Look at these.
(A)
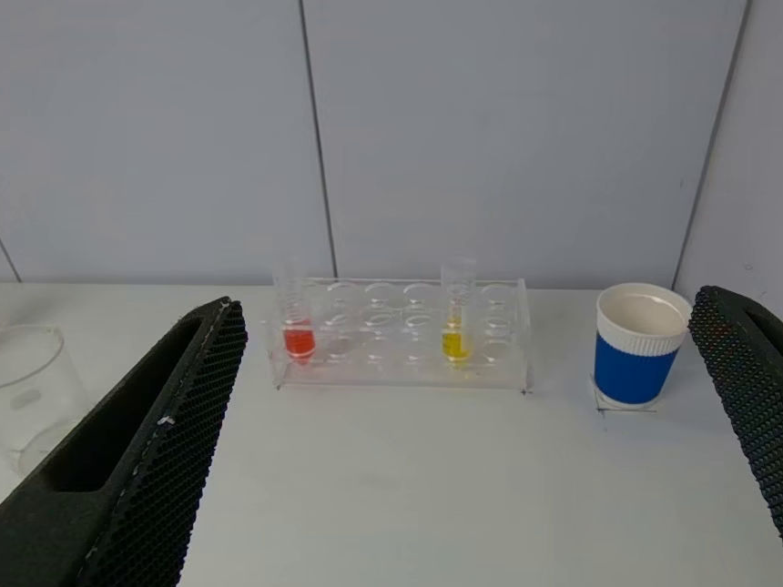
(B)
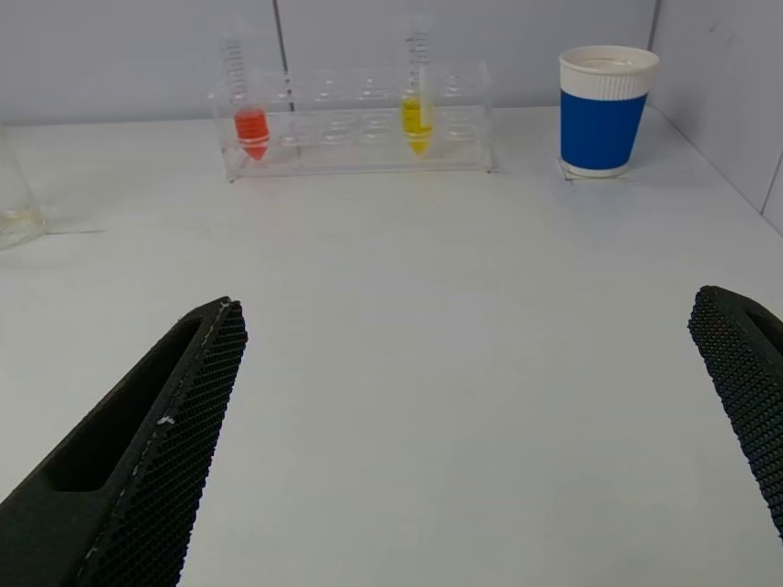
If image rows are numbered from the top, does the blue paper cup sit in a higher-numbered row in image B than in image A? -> No.
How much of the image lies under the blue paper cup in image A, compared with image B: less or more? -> Less.
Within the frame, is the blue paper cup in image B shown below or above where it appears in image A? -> Above.
